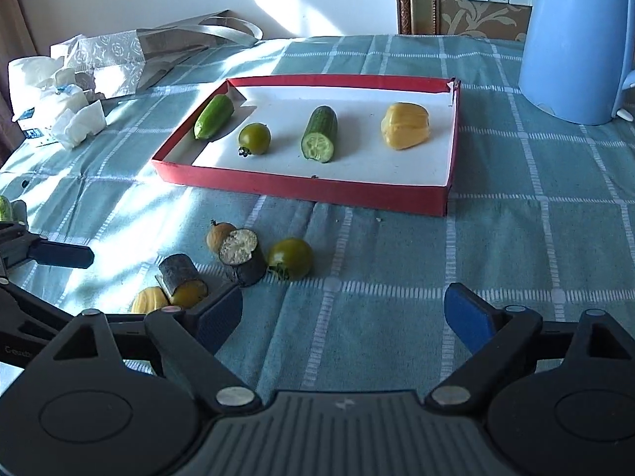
When the blue kettle is spotted before the green tomato seen at column 255, row 135 during a straight side-to-side glance across the photo, toward which side, left or right, is the glance moving?
A. right B. left
B.

Would pushing the green tomato seen at column 255, row 135 to the left, as seen from the camera, move it toward the blue kettle?
A. no B. yes
A.

